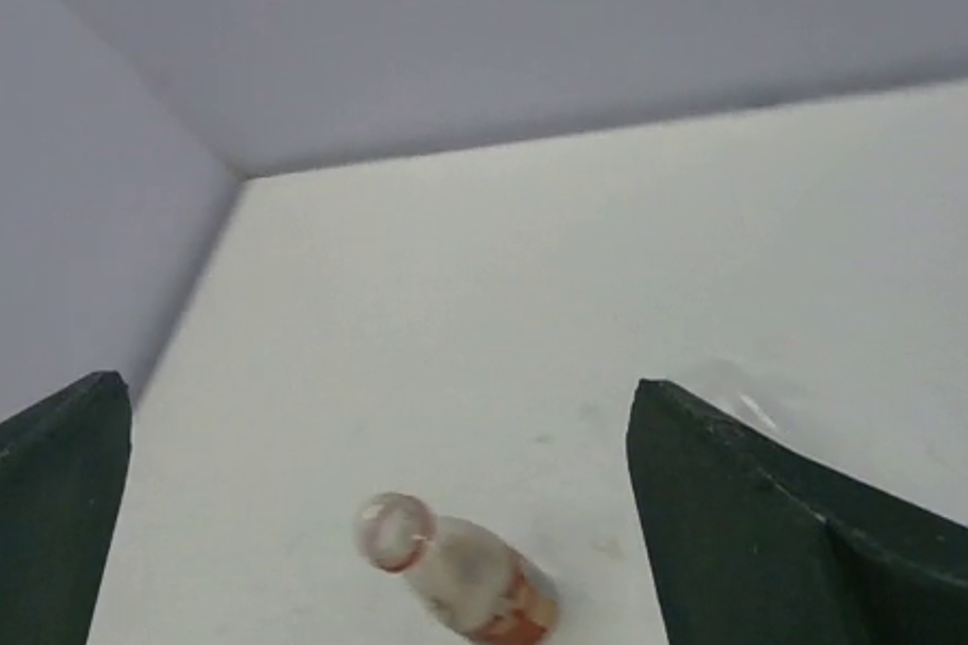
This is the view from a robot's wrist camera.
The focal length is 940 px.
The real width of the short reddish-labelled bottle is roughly 2 inches.
